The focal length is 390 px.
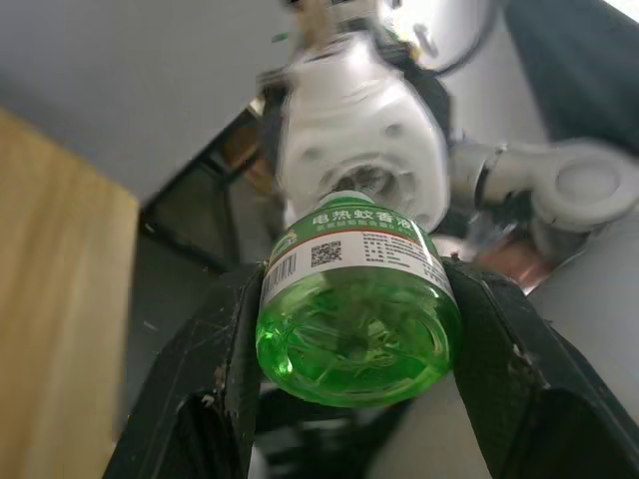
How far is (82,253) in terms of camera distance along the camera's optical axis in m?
0.42

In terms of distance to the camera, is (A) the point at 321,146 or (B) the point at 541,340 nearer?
(B) the point at 541,340

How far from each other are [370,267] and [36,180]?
50.0 centimetres

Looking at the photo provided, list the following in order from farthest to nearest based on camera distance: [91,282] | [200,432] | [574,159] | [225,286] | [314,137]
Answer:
1. [91,282]
2. [574,159]
3. [314,137]
4. [225,286]
5. [200,432]

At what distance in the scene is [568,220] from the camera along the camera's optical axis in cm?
25.0

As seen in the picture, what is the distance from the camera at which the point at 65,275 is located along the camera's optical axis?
1.251 feet

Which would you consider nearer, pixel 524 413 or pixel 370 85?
pixel 524 413

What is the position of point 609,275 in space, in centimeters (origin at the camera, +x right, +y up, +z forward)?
(16.1, -2.2, 21.5)

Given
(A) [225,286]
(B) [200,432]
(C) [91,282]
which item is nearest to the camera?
(B) [200,432]

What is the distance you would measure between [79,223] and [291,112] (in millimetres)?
418

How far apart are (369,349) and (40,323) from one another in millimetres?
350

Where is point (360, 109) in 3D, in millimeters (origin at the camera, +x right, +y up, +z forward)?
(12, 36, 111)

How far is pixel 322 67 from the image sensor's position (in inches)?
4.49

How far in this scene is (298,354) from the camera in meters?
0.08

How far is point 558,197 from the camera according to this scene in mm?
255

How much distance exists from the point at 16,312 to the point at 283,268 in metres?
0.34

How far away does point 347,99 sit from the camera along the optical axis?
11.2 cm

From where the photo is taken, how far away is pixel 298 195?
126 mm

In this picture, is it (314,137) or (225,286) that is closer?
(225,286)

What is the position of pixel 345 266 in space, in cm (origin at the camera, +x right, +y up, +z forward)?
(0.5, -0.5, 7.2)

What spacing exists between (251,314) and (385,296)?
0.03 m

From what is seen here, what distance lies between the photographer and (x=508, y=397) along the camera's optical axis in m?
0.06

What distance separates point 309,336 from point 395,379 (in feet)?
0.07
